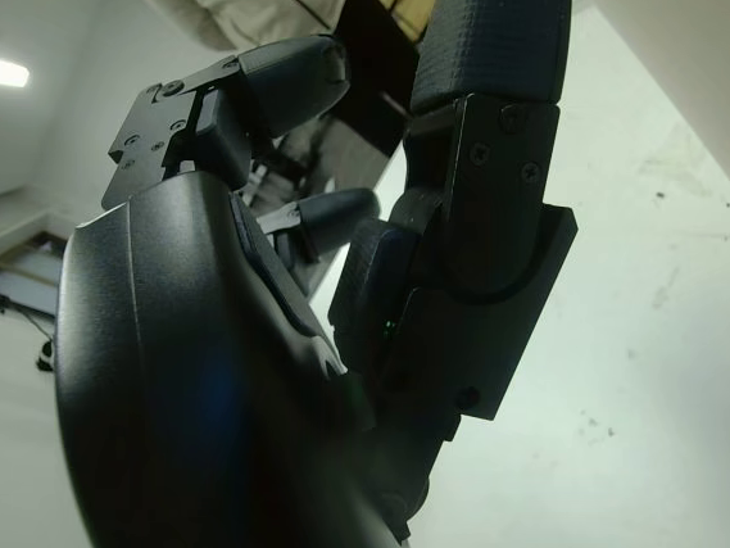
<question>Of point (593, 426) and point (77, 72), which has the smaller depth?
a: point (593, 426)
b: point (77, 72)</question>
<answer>a</answer>
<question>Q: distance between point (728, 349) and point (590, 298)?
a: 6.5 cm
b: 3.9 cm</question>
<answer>a</answer>
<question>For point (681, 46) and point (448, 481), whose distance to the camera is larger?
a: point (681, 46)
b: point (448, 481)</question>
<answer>b</answer>
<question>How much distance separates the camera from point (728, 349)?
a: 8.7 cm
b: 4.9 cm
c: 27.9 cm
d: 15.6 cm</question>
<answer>d</answer>
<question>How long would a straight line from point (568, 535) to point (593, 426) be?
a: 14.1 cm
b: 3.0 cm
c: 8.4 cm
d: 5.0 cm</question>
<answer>d</answer>
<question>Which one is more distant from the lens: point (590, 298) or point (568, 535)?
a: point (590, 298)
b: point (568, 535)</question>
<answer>a</answer>
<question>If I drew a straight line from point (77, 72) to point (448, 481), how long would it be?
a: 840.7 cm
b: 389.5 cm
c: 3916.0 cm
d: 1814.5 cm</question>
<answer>b</answer>
